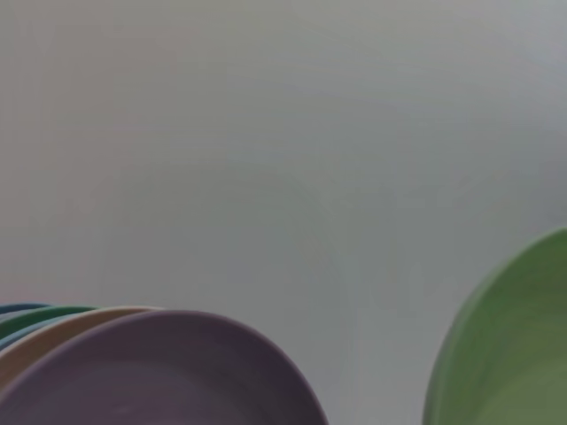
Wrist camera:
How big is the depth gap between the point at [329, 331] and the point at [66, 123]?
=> approximately 70 mm
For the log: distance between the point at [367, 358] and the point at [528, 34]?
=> approximately 444 mm
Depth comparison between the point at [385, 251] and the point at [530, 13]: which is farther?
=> the point at [530, 13]
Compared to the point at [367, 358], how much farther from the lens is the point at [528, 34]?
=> approximately 137 mm
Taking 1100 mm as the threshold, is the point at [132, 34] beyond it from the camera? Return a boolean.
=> false
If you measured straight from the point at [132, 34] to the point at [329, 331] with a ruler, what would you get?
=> approximately 324 mm
